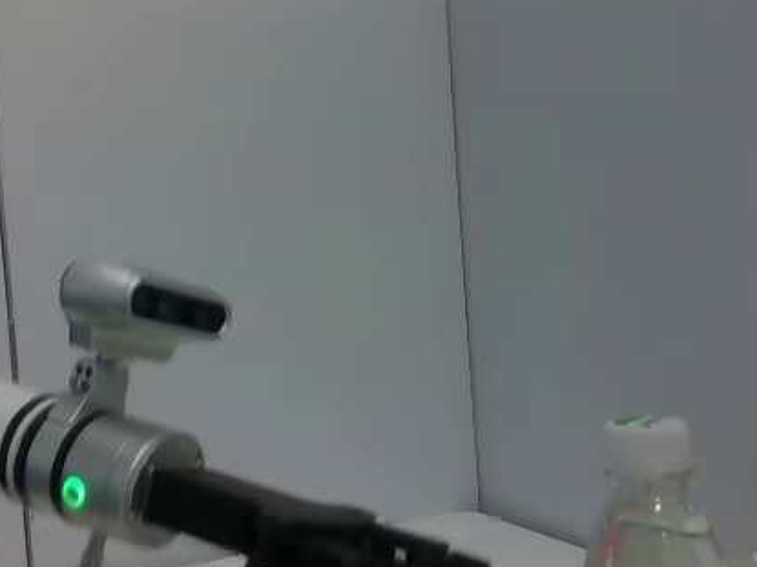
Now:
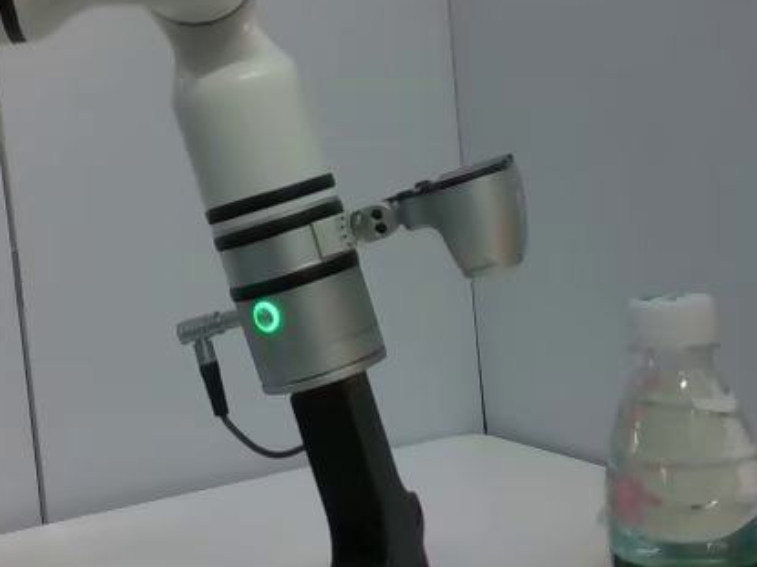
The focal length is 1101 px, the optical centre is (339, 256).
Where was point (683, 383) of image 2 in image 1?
[657, 507]
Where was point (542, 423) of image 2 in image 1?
[534, 505]
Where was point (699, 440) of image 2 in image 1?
[672, 564]
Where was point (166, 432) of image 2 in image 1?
hidden
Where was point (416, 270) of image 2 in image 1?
[412, 347]
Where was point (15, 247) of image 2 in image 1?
[14, 320]
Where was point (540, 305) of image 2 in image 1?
[534, 386]
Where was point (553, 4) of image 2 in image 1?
[549, 93]
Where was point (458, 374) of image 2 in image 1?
[452, 451]
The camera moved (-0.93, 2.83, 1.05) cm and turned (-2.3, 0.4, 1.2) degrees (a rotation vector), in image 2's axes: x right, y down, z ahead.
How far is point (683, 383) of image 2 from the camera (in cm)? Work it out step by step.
Match in image 1: (657, 507)
Lens distortion: small
Without the rotation = (657, 507) rotated by (2.3, -0.4, -1.2) degrees = (651, 454)
Parallax in y = 454 - 383 = 71 px
Pixels from centre = 454 - 256 = 198 px
Depth = (focal length * move down - pixels from centre * move ahead) / parallax = (1101 * 2.83 - 198 * 1.05) / 71 = (3115.83 - 207.9) / 71 = 2907.93 / 71 = 41.0 cm
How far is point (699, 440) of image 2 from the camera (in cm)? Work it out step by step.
Match in image 1: (672, 564)
Lens distortion: small
Without the rotation = (672, 564) rotated by (2.3, -0.4, -1.2) degrees = (666, 509)
Parallax in y = 509 - 440 = 69 px
Pixels from centre = 509 - 256 = 253 px
Depth = (focal length * move down - pixels from centre * move ahead) / parallax = (1101 * 2.83 - 253 * 1.05) / 69 = (3115.83 - 265.65) / 69 = 2850.18 / 69 = 41.3 cm
